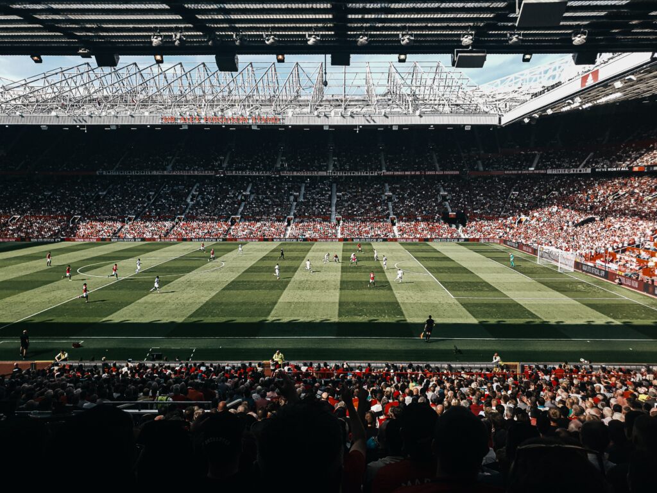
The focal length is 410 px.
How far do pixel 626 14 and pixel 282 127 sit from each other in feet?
206

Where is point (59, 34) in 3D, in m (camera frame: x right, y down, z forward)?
(-8.07, -6.36, 12.22)

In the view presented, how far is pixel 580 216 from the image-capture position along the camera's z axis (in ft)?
180

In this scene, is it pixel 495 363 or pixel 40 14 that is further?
pixel 495 363

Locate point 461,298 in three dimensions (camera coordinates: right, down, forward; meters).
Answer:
(9.57, 3.71, 29.28)

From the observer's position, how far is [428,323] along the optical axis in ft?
67.8

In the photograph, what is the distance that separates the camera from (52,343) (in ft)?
69.8

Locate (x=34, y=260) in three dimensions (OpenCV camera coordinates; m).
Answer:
(-31.19, 1.53, 43.28)

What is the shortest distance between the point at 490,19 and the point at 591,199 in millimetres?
56589

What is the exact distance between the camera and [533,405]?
969 cm

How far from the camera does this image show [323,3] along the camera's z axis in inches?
413

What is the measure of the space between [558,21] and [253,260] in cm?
3769

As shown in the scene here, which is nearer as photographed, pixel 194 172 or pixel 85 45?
pixel 85 45

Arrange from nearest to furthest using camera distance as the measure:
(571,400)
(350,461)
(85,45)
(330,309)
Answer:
(350,461)
(571,400)
(85,45)
(330,309)

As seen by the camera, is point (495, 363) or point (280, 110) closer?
point (495, 363)

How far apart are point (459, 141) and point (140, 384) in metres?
76.4

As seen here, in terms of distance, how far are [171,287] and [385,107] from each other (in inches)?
2335

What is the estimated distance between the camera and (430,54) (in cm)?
1279

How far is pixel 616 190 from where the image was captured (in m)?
56.8

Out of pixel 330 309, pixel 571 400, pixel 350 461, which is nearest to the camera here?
pixel 350 461

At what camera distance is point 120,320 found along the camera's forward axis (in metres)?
24.7

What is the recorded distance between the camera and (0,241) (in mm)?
60312

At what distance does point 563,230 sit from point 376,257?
2703 centimetres
